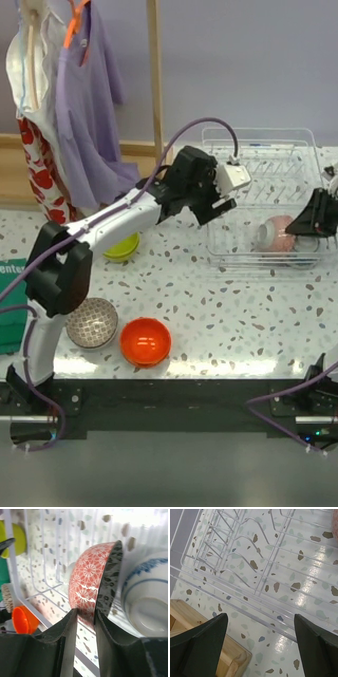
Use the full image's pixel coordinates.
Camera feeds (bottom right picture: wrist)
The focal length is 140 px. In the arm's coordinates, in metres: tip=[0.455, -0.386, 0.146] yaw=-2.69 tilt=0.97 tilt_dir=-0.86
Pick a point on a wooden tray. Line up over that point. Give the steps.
Wooden tray: pixel (175, 617)
Where the gripper would land: (286, 611)
Offset right in the image ~ -0.227 m
Offset up in the image ~ -0.013 m
Image right, in the arm's axes = (cos(yaw), sin(yaw)) = (cos(-2.69), sin(-2.69)) = (-0.900, -0.436)
Image up, in the arm's axes = (-sin(yaw), cos(yaw)) = (0.436, -0.900)
Move = offset right * image right + offset up * image up = -0.227 * (-0.900, -0.436) + (-0.013) * (0.436, -0.900) = (0.199, 0.111) m
Target = tip + move = (0.455, -0.386) + (0.199, 0.111) = (0.654, -0.275) m
Length of the move = sqrt(0.199**2 + 0.111**2) = 0.228 m
Lined up before moving (within 0.02 m)? 0.228 >= 0.02, so no
